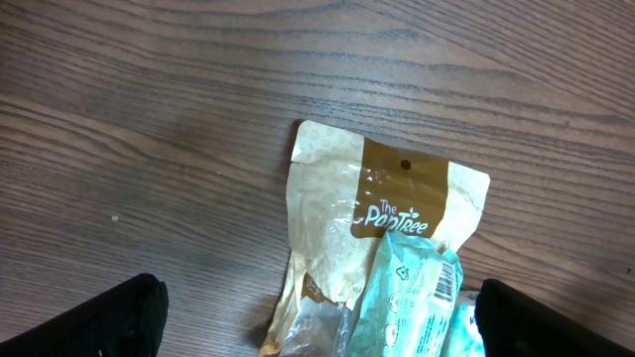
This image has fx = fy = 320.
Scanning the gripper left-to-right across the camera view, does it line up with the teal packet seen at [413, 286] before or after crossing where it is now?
after
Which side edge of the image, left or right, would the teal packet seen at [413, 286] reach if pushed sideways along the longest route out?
left
